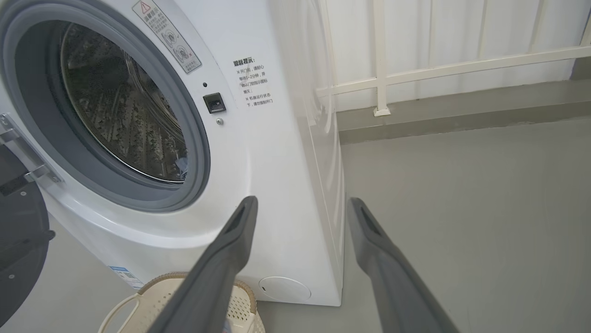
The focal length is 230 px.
> The white railing at pixel (x=443, y=69) closer than 30cm to the lens? (Y/N)
N
> Give the 3D distance separating the point at (x=208, y=197) and the white railing at pixel (x=443, y=69). Tell me briefly.
88.4cm or so.
> Which object has the greater depth, the point at (x=96, y=93) or the point at (x=208, y=197)? Tell me briefly.
The point at (x=96, y=93), by depth.
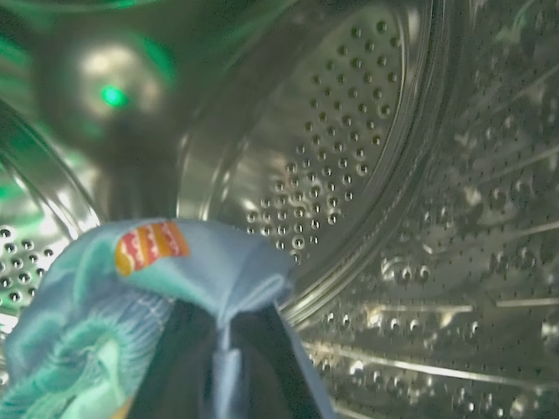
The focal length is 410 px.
> The point at (x=533, y=144) closer than 10cm to the lens? (Y/N)
N
> Give the 3D distance separating the point at (x=451, y=80) and the point at (x=412, y=243). Tell me briefly.
12.5cm or so.
> Which object has the greater depth, the point at (x=412, y=243) or the point at (x=556, y=169)? Tell me briefly.
The point at (x=412, y=243), by depth.
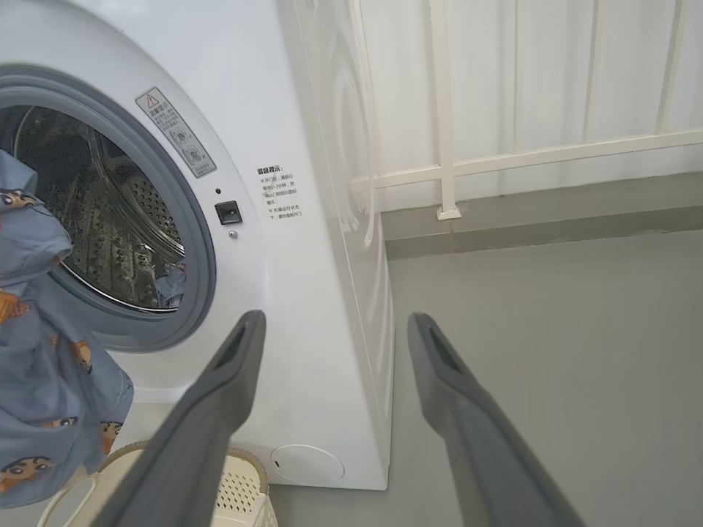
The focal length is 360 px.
> The white railing at pixel (x=516, y=154) closer than 40cm to the lens? (Y/N)
N
> Give the 3D distance separating the white railing at pixel (x=516, y=154) and the point at (x=674, y=106). Tell me briefly.
36.4cm or so.
> Which object has the greater depth, the point at (x=302, y=86) or the point at (x=413, y=266)? Tell me briefly.
The point at (x=413, y=266), by depth.
